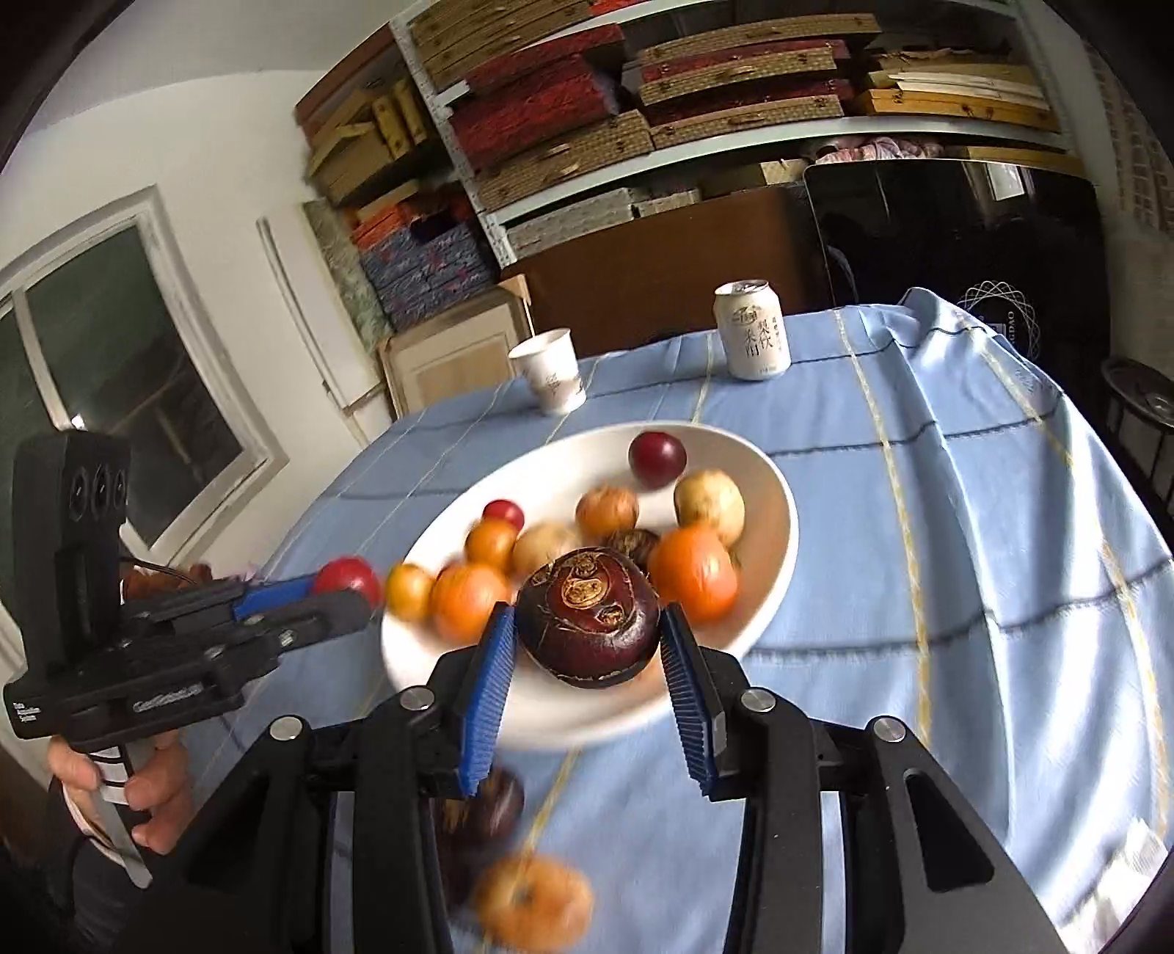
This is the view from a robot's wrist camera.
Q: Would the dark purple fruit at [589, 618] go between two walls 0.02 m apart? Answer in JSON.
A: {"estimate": false}
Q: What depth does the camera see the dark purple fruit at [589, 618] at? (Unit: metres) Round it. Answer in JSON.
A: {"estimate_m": 0.11}
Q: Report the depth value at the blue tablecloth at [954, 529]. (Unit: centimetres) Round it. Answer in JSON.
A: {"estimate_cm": 18}
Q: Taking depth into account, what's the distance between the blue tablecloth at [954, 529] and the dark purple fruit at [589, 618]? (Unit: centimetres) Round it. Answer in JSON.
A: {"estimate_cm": 21}
